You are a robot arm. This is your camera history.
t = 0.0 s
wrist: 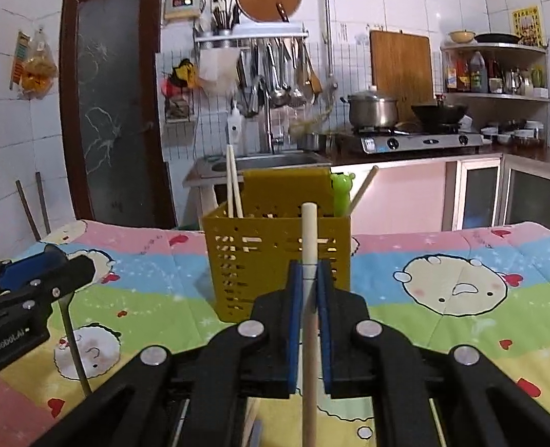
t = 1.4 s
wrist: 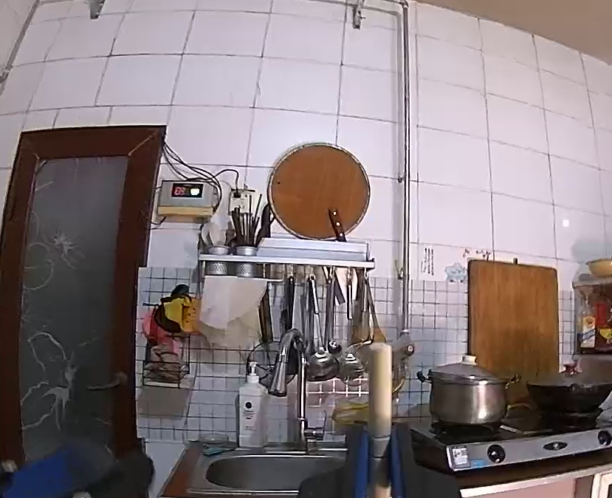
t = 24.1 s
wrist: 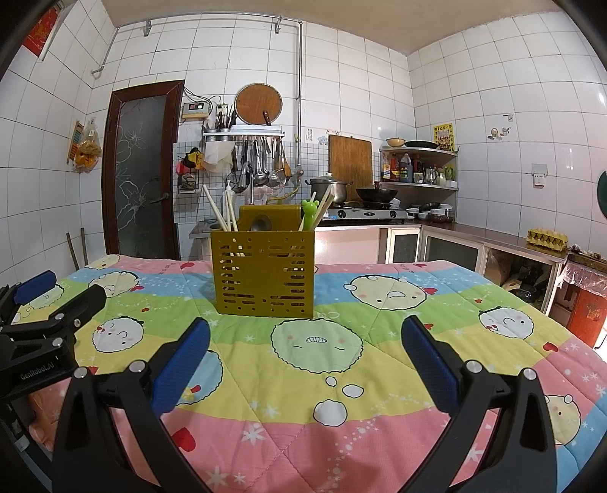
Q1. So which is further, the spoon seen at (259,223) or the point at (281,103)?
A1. the point at (281,103)

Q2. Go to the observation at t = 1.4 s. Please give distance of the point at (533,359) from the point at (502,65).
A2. about 136.9 cm

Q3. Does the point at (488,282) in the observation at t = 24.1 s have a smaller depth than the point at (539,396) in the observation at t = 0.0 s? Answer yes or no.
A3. no

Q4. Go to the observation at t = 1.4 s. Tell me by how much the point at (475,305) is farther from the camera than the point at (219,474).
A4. about 55.0 cm

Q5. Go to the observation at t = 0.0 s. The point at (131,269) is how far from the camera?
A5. about 47.3 cm

